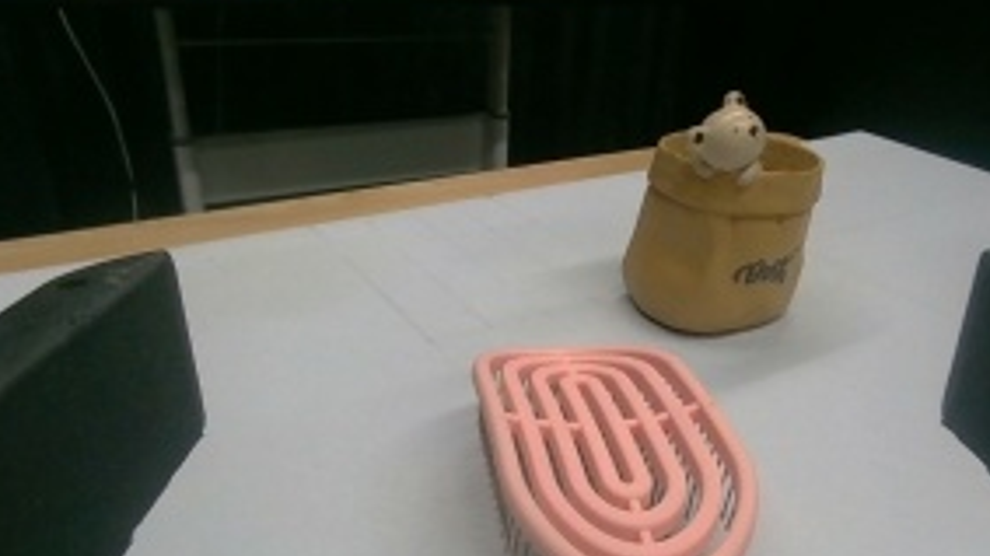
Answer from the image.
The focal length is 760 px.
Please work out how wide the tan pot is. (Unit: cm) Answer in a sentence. It measures about 7.6 centimeters.
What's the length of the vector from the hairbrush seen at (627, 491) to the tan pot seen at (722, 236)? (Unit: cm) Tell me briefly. Around 15.5 centimeters.
